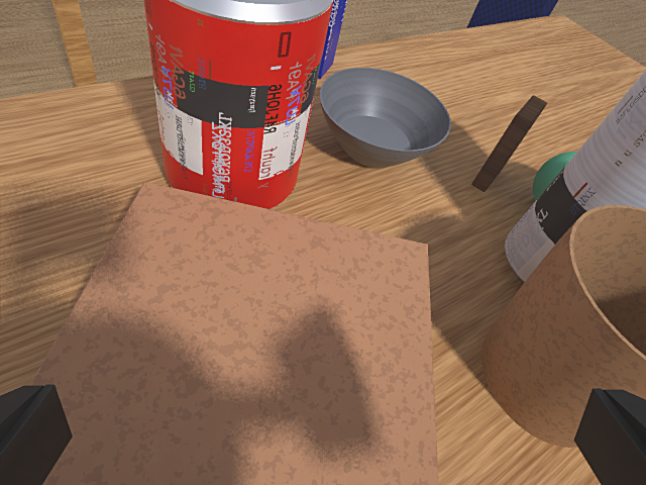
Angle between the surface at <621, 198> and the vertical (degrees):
0
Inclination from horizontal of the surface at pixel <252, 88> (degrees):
90
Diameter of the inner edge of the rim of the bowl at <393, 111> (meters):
0.080
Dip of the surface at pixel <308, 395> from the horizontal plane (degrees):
0
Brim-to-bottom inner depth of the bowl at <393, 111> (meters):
0.026
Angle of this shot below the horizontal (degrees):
50
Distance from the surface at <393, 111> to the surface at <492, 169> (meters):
0.077
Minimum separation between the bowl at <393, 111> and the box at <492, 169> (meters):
0.029
